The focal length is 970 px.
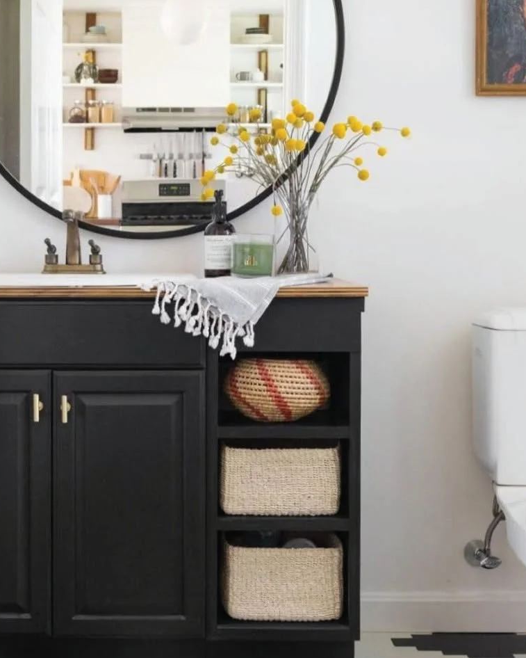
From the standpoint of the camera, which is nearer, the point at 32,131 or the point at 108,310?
the point at 108,310

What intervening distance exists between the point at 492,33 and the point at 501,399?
3.07 feet

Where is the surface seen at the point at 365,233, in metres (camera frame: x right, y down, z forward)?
(0.27, -0.25, 2.49)

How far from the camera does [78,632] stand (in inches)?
81.4

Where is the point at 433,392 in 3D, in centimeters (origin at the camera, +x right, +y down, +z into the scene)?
(44, 16, 253)

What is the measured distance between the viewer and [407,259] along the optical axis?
2.50 m

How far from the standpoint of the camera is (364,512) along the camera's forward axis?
8.34 feet

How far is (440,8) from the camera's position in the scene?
2448 millimetres

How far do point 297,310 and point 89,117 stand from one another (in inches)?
32.2

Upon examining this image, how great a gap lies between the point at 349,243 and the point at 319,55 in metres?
0.48

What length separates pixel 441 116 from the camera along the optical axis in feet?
8.11

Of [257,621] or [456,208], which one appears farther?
[456,208]

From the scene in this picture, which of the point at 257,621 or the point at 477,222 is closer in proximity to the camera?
the point at 257,621

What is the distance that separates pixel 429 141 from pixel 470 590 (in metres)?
1.17

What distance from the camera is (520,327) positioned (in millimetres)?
2210

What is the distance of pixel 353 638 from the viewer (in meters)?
2.09

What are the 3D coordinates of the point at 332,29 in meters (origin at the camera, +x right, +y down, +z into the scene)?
(0.18, -0.76, 2.43)

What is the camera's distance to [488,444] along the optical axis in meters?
2.27

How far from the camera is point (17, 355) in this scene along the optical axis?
2.02 meters

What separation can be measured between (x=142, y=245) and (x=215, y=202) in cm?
29

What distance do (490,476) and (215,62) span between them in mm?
1232
